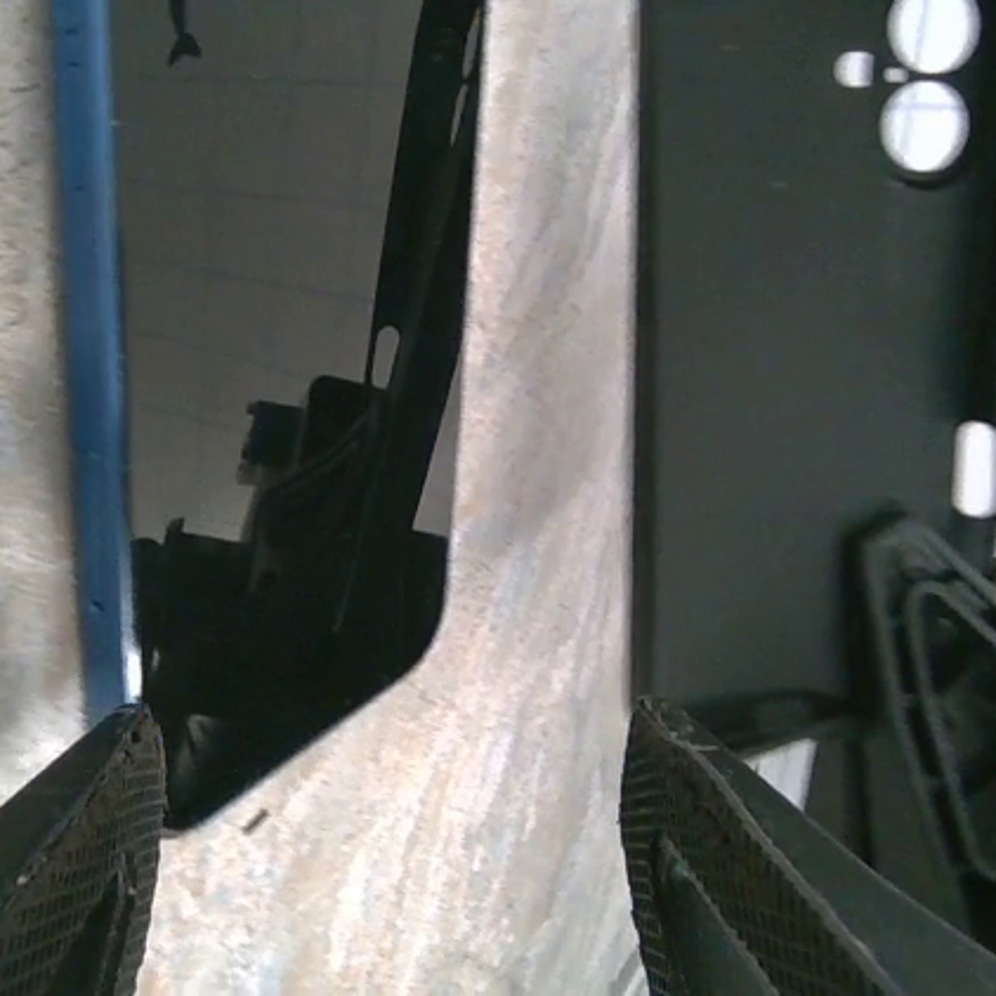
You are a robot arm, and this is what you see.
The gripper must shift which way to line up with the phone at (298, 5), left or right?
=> left
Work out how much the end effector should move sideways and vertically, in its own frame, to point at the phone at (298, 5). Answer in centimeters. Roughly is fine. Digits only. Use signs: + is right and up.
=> [-1, +7]
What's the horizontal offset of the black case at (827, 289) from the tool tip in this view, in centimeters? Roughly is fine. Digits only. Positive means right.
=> +8
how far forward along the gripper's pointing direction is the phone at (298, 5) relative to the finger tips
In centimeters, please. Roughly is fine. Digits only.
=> 6
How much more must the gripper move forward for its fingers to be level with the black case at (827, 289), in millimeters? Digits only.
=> 91
